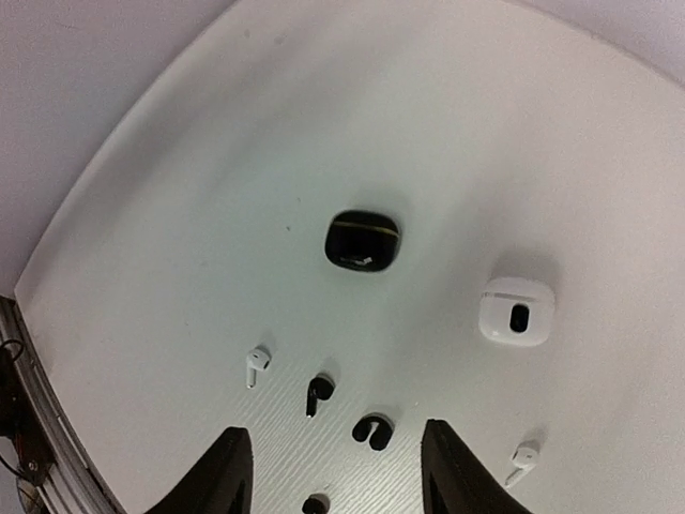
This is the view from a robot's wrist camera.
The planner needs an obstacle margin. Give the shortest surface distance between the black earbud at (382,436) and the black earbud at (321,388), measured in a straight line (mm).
29 mm.
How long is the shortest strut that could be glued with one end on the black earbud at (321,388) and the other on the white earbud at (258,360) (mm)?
37 mm.
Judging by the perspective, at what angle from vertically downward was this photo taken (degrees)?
23 degrees.
